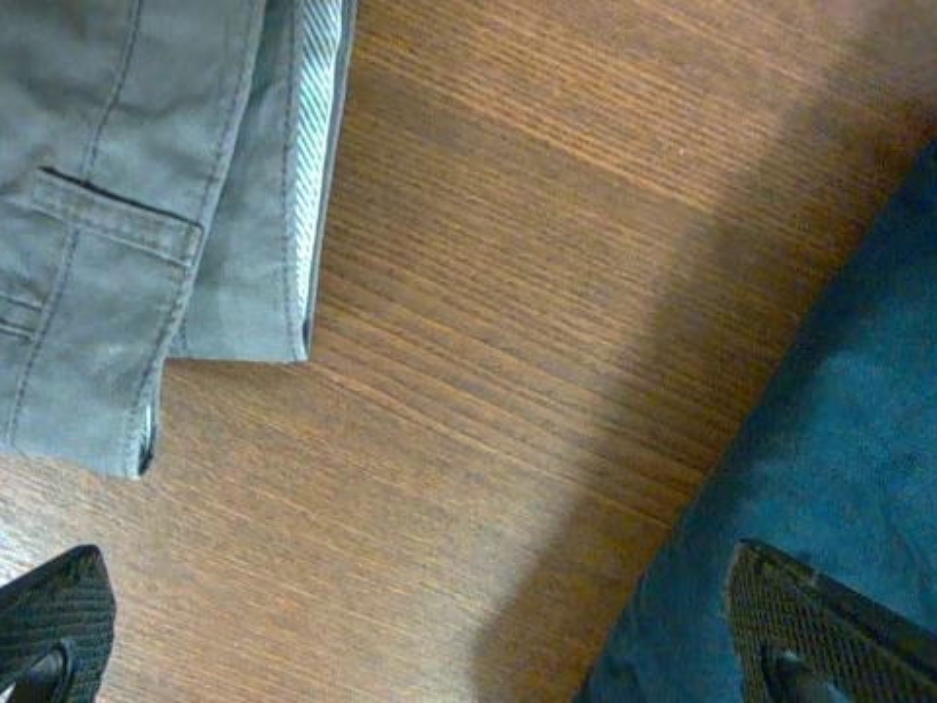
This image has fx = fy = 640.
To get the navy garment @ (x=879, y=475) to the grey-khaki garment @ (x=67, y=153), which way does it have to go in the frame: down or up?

up

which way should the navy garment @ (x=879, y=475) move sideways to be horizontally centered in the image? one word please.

left

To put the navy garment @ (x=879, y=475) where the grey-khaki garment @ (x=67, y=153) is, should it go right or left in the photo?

left

